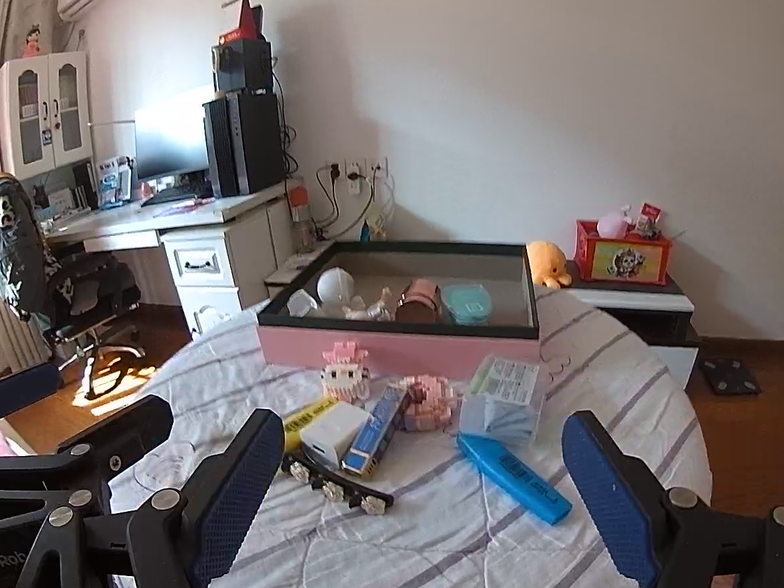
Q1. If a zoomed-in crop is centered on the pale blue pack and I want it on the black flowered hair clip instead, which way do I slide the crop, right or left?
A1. left

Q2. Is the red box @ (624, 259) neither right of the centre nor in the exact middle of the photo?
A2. no

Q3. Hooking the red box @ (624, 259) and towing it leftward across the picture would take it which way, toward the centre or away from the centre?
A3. toward the centre

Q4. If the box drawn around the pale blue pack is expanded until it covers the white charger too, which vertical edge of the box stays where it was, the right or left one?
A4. right

